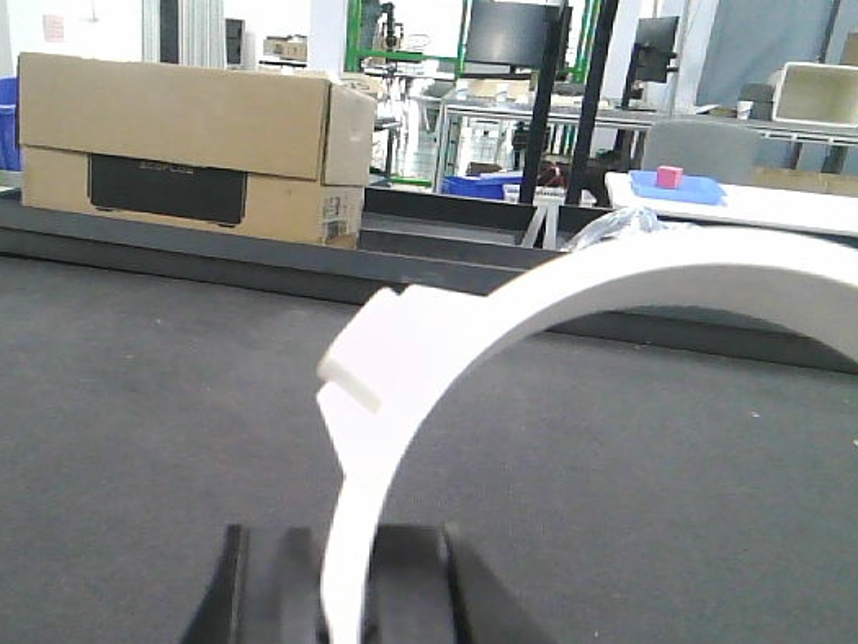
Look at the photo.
### If you were aiming the camera, would you swing it left or right to put the cardboard box at pixel 156,143 dead centre?
left

### To push the cardboard box at pixel 156,143 off the nearer of the photo's left and right edges, which side of it do I poke, left or right?
right

